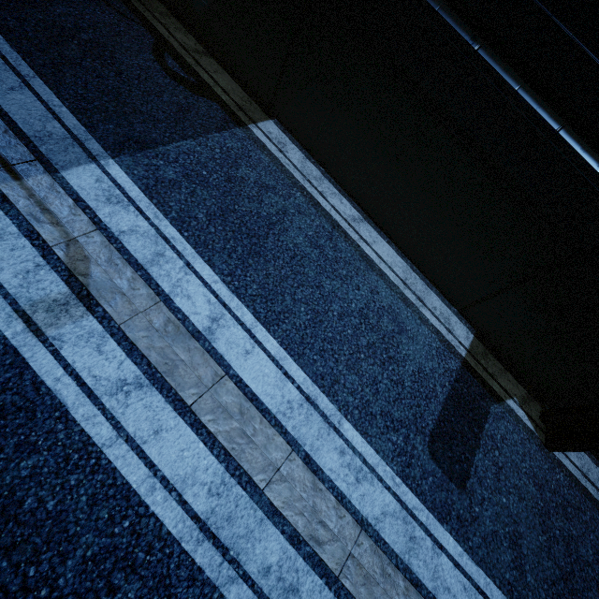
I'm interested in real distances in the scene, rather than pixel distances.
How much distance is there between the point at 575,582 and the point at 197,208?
824cm

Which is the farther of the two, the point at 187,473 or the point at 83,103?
the point at 83,103

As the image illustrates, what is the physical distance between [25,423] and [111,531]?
128cm

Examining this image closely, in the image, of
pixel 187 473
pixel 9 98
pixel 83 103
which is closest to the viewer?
pixel 187 473

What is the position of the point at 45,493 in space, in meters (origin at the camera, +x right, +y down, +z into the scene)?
(-2.26, 1.73, 2.66)

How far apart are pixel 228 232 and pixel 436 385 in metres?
4.35

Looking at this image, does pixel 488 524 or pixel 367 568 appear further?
pixel 488 524

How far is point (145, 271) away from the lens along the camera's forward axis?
155 inches

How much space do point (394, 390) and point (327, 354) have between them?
128 cm

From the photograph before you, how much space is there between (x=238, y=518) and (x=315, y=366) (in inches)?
78.7

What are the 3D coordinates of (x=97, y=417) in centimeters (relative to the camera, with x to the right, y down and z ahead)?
(-205, 121, 305)

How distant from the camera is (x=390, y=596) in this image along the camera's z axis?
3445 millimetres

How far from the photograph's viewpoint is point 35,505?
2607mm

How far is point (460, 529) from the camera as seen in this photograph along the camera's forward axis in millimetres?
4203

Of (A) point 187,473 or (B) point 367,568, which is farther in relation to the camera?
(B) point 367,568

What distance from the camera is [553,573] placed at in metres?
4.53

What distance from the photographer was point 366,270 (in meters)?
5.72

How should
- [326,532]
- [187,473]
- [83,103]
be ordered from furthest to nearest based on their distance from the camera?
[83,103] → [326,532] → [187,473]

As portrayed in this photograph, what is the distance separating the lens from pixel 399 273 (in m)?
6.08

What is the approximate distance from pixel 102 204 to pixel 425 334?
5.63m

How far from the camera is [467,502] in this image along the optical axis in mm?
4438

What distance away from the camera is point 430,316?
19.4ft

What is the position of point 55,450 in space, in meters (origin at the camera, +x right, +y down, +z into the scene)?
(-2.29, 1.42, 2.81)
